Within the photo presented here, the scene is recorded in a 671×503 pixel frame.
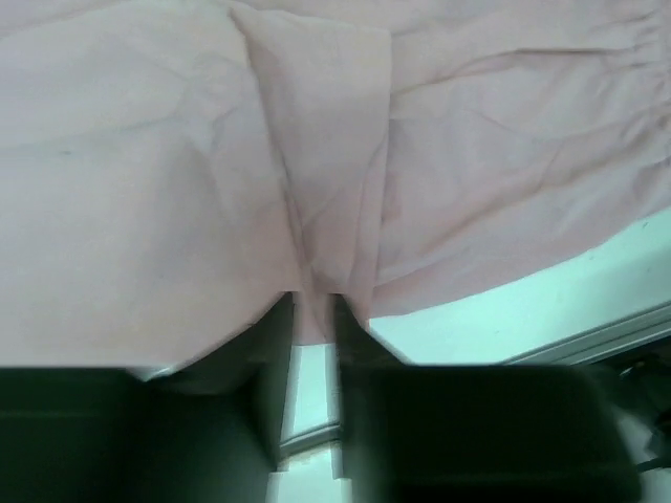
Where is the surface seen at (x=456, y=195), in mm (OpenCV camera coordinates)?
(92, -43, 293)

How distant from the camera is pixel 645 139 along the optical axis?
26.8 cm

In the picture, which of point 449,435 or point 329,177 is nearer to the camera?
point 449,435

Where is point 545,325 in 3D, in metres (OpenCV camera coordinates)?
(0.216, 0.069, 0.405)

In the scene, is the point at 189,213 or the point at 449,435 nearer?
the point at 449,435

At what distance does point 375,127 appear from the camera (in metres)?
0.26

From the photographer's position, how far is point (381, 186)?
0.28 meters

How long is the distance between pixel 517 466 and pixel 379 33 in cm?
27.4

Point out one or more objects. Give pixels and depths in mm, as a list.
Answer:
- trousers (158,157): 269 mm

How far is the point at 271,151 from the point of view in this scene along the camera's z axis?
276mm

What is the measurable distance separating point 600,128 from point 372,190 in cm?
15.7

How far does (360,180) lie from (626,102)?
0.593 feet

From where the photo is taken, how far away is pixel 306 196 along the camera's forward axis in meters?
0.28

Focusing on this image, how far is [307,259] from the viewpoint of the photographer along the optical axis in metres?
0.29

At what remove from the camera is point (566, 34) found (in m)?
0.27

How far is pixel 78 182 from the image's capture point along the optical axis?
267mm

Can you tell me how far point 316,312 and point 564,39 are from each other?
0.25 metres

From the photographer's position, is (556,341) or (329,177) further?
(556,341)
